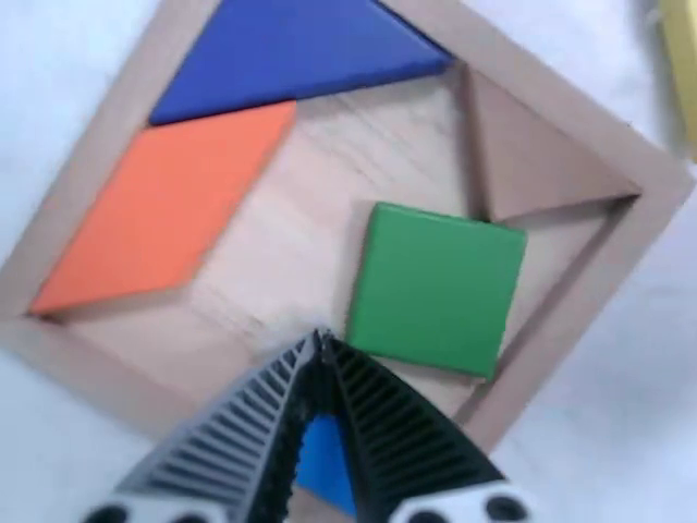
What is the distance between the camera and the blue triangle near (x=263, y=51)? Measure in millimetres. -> 119mm
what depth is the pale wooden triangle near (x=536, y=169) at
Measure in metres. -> 0.122m
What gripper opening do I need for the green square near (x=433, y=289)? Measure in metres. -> 0.039m
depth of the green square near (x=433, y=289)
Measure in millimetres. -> 124mm
